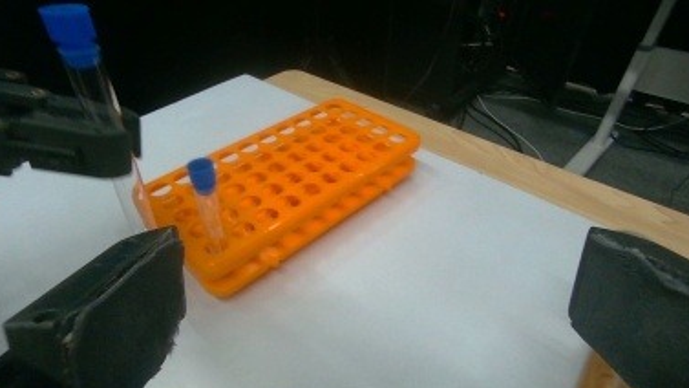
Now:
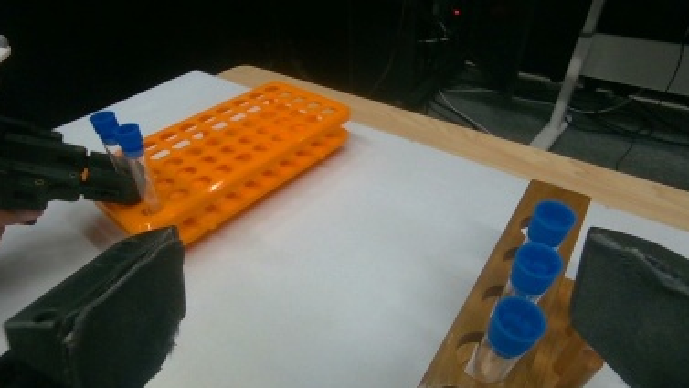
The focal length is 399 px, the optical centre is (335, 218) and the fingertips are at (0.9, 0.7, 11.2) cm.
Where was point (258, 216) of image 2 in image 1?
[321, 253]
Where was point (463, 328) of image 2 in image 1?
out of view
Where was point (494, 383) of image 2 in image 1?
out of view
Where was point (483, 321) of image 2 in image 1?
out of view
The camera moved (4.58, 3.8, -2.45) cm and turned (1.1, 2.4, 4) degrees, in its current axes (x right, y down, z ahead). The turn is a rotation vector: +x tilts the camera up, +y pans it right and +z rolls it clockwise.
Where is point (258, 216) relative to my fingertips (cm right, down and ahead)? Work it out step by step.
Match in image 1: (321, 253)
Lens distortion: small
With the camera's turn undone = (321, 253) rotated by (-1.1, -2.4, -4) degrees = (307, 262)
Shift in x = 307 - 258 = 49 px
Pixels from centre = 307 - 335 = -28 px
Depth = (focal length * move right - pixels from centre * move ahead) / shift = (399 * 4.58 - (-28) * (-2.45)) / 49 = (1827.42 - 68.6) / 49 = 1758.82 / 49 = 35.9 cm
Right of the camera = (x - centre x) * depth / focal length = (258 - 335) * 35.9 / 399 = -6.9 cm
Down from the camera = (y - centre y) * depth / focal length = (216 - 218) * 35.9 / 399 = -0.2 cm
From the fingertips = (right, down, depth) - fingertips = (-6.9, -0.2, 35.9) - (0.9, 0.7, 11.2) = (-7.8, -0.9, 24.7) cm
If I closed now, would that point be between the fingertips? no
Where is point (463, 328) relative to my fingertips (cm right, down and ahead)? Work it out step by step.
Match in image 1: out of view, so can't triangulate
Estimated depth ~ 17.3 cm
Right of the camera = (x - centre x) * depth / focal length = (463 - 335) * 17.3 / 399 = 5.5 cm
Down from the camera = (y - centre y) * depth / focal length = (328 - 218) * 17.3 / 399 = 4.8 cm
From the fingertips = (right, down, depth) - fingertips = (5.5, 4.8, 17.3) - (0.9, 0.7, 11.2) = (4.6, 4.1, 6.1) cm
If I closed now, would that point be between the fingertips? no
